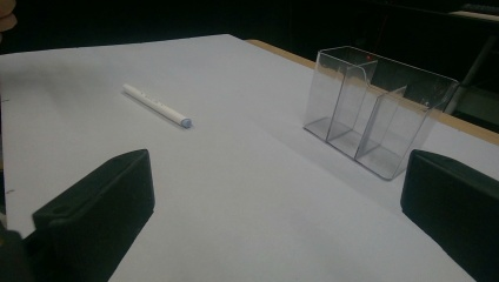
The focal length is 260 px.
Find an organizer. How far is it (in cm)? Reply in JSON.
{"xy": [378, 99], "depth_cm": 23.5}
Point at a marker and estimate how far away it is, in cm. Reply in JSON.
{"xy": [167, 112], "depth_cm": 32.5}
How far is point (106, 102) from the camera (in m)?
0.352
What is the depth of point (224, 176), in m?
0.252
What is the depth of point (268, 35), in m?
1.573
